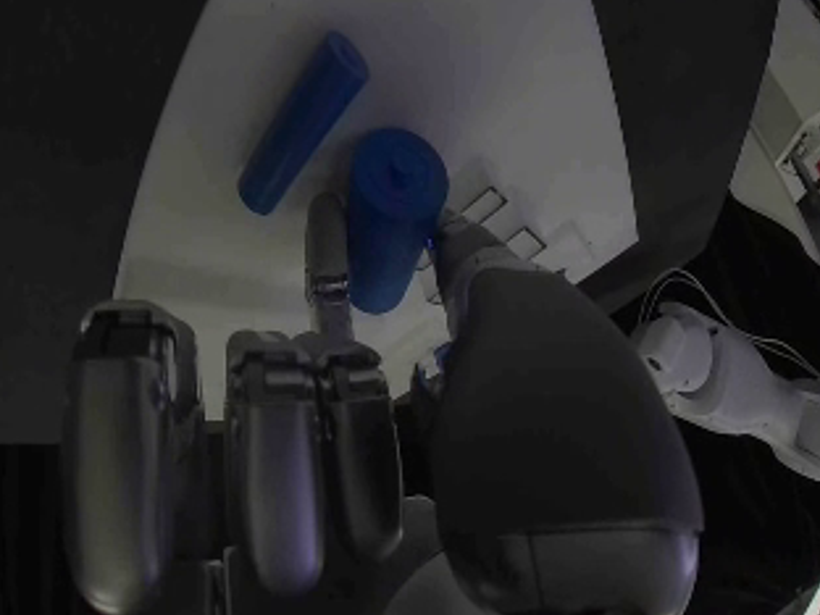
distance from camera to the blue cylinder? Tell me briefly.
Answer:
About 8.7 cm.
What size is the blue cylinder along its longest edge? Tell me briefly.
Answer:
5.0 cm end to end.
